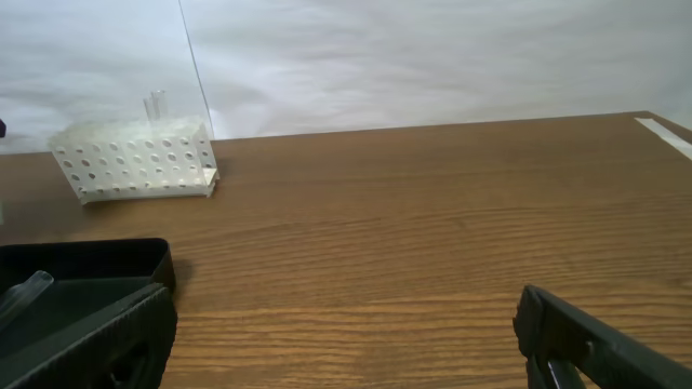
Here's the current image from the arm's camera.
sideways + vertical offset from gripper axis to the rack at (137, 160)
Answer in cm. left 26.7 cm, down 9.5 cm
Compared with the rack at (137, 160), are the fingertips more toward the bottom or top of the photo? bottom
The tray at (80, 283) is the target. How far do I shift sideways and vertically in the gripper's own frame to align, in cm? left 26.5 cm, down 16.5 cm
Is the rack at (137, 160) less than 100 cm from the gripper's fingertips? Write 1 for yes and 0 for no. 1
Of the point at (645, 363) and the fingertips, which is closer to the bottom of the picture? the point at (645, 363)
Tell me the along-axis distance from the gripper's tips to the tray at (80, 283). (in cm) 18.7 cm
